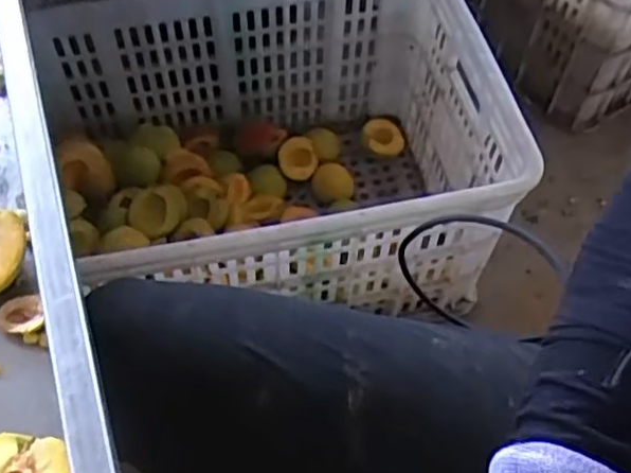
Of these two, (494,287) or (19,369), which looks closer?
(19,369)

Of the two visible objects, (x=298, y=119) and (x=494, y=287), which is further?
(x=298, y=119)

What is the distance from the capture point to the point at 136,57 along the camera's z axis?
0.891 meters

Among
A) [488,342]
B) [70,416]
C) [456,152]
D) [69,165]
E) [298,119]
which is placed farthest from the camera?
[298,119]

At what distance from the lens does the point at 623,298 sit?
0.322 meters

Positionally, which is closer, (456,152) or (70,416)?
(70,416)

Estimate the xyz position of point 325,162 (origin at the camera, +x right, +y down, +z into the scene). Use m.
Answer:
(0.014, -0.106, 1.028)

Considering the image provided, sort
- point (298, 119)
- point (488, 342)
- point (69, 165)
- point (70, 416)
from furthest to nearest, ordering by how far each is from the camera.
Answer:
point (298, 119), point (69, 165), point (488, 342), point (70, 416)

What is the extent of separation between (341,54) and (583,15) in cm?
31.4

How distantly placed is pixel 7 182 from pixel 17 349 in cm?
13.5

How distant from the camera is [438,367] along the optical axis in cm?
45.5

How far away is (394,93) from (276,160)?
0.655 ft

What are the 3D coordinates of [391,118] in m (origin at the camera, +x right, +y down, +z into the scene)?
(0.112, -0.175, 1.061)

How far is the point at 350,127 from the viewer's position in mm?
1084

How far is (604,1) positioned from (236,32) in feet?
1.490

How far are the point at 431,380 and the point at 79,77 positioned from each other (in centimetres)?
65.1

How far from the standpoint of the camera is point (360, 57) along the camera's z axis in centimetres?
98.1

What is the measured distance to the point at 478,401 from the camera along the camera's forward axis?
445mm

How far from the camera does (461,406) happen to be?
443 millimetres

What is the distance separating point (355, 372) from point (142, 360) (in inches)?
5.07

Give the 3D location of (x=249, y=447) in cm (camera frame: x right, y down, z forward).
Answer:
(-4.1, 13.0, 44.0)

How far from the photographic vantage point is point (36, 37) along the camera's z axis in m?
0.832

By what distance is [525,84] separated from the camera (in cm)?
109.2
